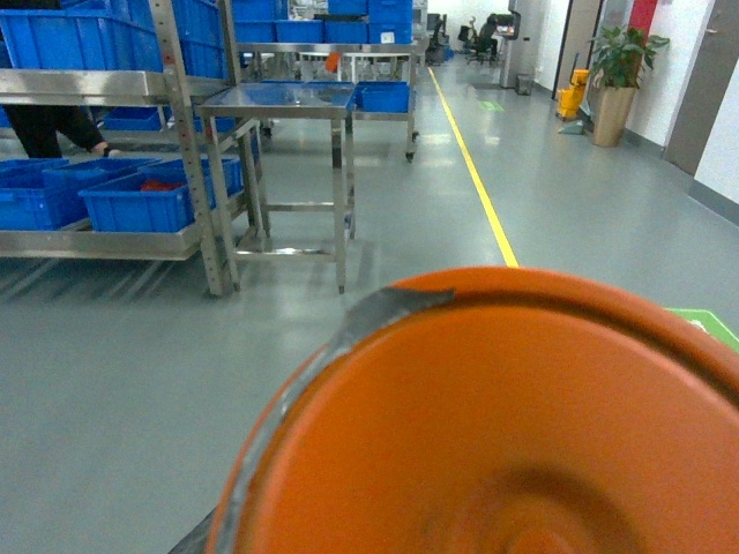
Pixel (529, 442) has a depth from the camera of 9.9 cm.
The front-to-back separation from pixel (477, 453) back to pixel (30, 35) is 129.5 cm.
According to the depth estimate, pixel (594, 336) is 10.3 cm from the camera.
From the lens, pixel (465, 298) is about 11.0 cm away.
